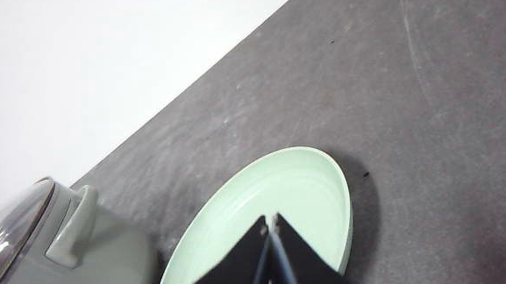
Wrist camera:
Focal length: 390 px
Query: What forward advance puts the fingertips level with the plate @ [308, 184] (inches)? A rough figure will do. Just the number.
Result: 7
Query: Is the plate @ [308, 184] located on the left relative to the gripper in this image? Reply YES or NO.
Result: NO
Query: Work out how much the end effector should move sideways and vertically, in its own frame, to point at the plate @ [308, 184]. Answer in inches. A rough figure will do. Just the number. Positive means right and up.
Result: [1, -3]
